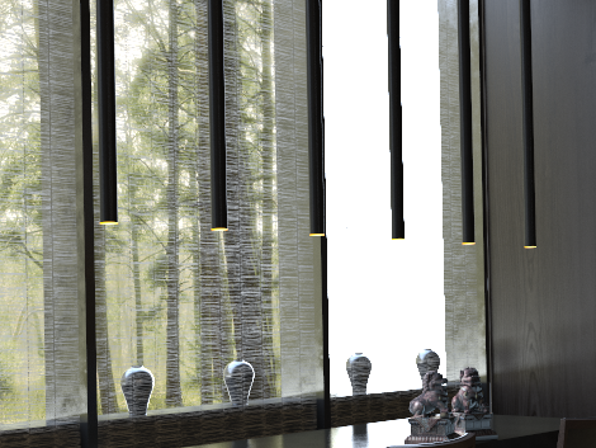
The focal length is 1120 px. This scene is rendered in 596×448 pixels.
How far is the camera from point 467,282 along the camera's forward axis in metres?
7.35

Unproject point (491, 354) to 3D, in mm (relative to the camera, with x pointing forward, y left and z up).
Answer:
(7228, -1262, -853)

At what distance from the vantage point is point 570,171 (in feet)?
22.5

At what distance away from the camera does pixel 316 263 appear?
6245mm

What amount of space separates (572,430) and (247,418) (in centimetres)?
204

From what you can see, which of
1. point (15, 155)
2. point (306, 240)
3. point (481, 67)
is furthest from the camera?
point (15, 155)

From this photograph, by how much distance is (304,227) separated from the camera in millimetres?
6238

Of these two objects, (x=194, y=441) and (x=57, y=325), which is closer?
(x=57, y=325)

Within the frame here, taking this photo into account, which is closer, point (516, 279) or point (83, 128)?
point (83, 128)

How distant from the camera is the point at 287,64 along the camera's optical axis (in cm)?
648

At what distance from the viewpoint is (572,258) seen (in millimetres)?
6816

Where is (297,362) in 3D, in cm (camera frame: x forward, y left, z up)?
(632, 0, -78)

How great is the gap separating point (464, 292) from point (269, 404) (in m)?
1.94

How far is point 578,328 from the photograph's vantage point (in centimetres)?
675

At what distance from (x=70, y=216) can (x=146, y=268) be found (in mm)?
468

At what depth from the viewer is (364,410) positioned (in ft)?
21.2

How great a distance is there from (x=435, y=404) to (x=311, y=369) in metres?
1.65

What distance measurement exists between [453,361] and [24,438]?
3282 millimetres

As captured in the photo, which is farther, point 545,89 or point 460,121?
point 545,89

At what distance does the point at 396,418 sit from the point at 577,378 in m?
1.15

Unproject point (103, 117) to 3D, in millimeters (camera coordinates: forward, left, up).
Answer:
(3902, 647, 354)

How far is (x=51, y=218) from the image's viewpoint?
516 centimetres

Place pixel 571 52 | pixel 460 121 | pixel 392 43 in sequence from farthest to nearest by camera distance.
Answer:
pixel 571 52
pixel 460 121
pixel 392 43
